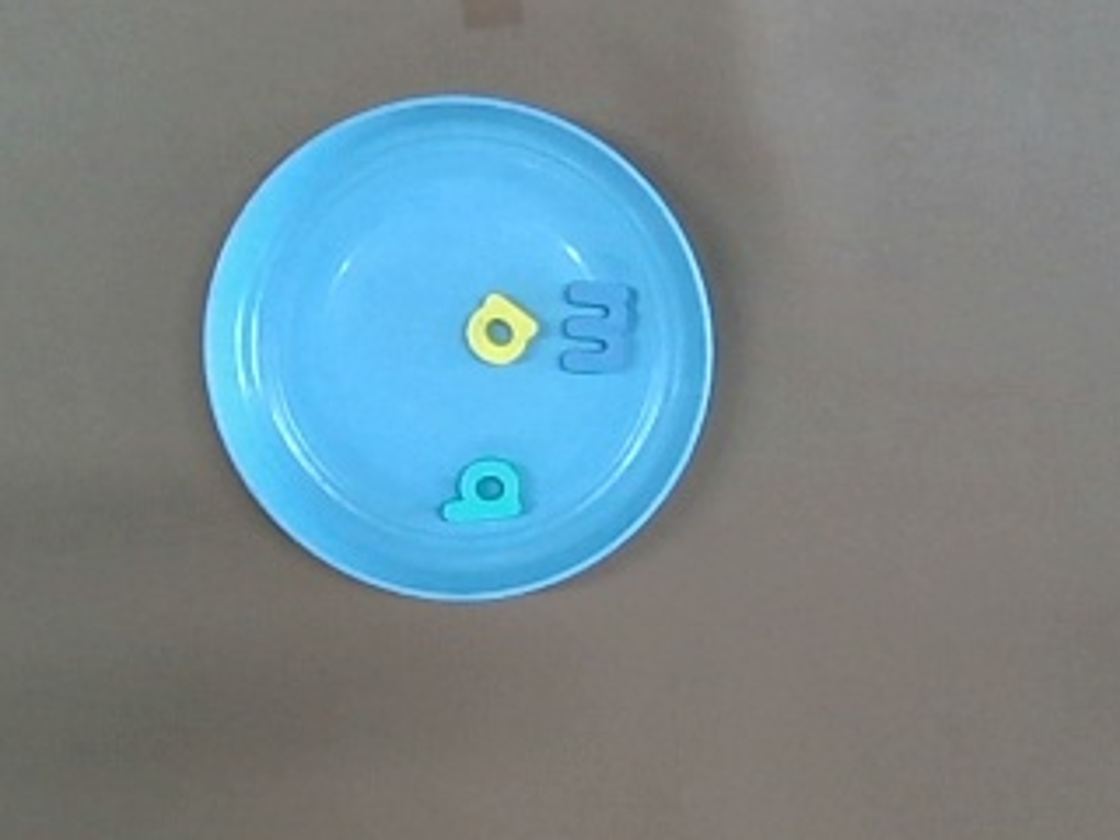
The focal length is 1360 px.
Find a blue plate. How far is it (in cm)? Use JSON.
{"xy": [453, 330], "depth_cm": 54.8}
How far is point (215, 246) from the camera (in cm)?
54.4
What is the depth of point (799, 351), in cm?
55.8
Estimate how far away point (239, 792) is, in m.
0.571
